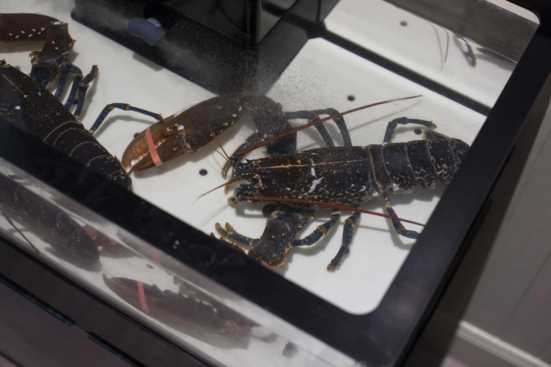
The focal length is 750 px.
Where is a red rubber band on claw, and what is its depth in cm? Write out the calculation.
Position in the image: (152, 148)
Edges: (147, 126), (158, 166)
Apparent span = √((158 - 147)² + (166 - 126)²) = 41 px
True span ≈ 4.5 cm
Distance = focal length · true span / apparent span = 750 · 4.5 / 41 = 82.3 cm
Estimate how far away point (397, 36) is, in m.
0.832
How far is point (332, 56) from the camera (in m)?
0.842
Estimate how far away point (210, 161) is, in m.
0.842
